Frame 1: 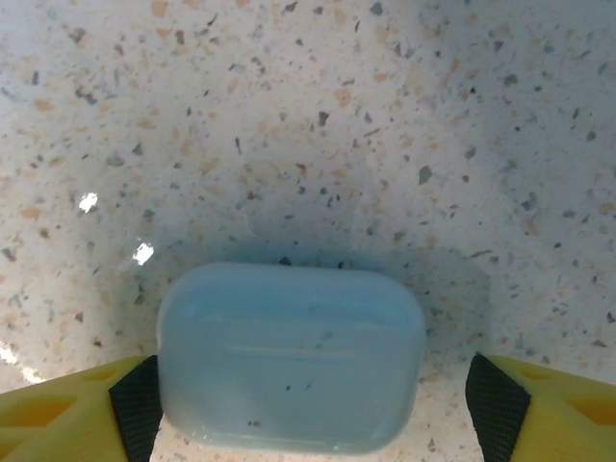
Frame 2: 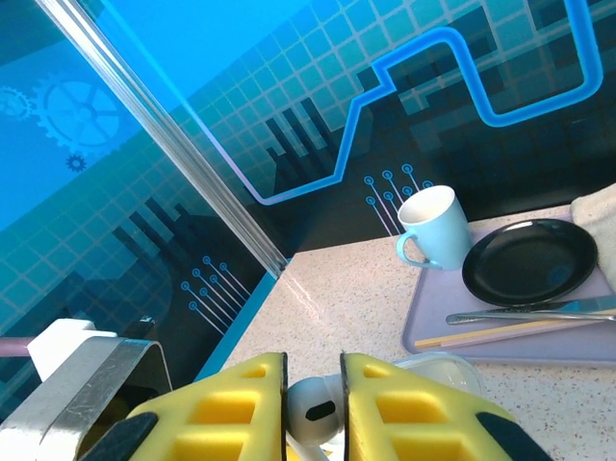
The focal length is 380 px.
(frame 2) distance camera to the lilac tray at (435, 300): 52 cm
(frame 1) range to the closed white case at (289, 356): 8 cm
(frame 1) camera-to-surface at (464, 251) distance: 9 cm
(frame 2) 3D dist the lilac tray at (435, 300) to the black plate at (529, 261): 13 cm
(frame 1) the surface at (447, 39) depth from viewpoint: 8 cm
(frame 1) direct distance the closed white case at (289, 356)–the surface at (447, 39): 8 cm
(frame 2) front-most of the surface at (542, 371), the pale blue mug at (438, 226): the surface at (542, 371)
